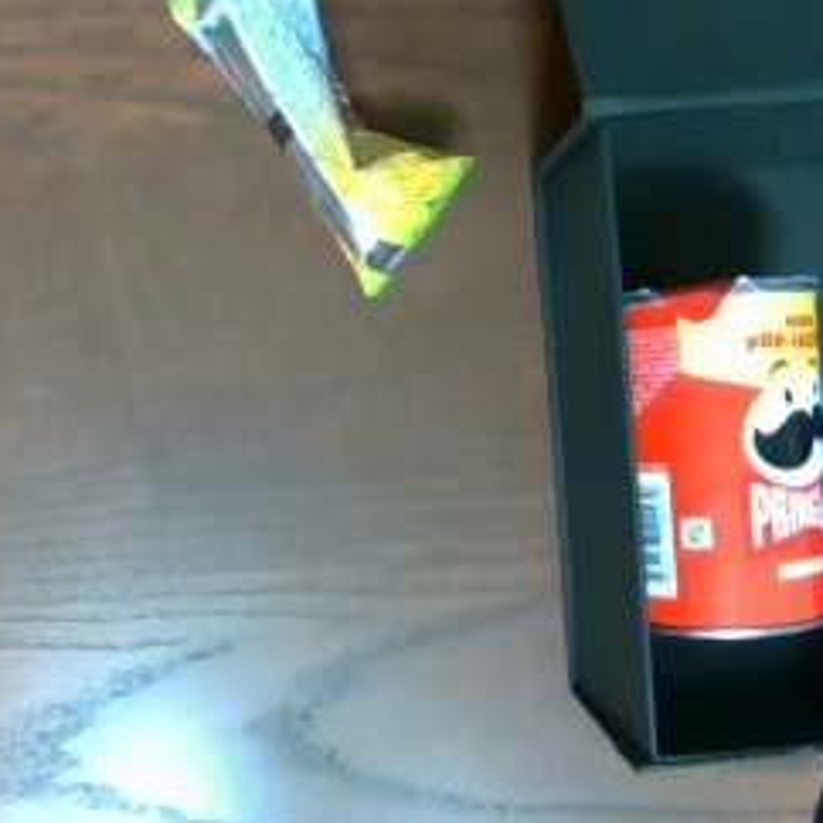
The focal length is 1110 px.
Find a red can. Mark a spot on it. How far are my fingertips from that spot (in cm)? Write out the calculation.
Where the fingertips would meet: pixel (293, 780), depth ≈ 9.5 cm
Red can: pixel (722, 338), depth ≈ 31.4 cm
Ahead = object depth - fingertip depth = 31.4 - 9.5 = 21.9 cm
Right of the fingertips ≈ 12.0 cm
Down from the fingertips ≈ -4.8 cm
Straight-line distance = √(ahead² + right² + down²) = √(21.9² + 12.0² + (-4.8)²) = 25.4 cm
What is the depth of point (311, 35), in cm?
35.2
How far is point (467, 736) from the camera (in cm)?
38.3
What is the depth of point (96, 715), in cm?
38.5
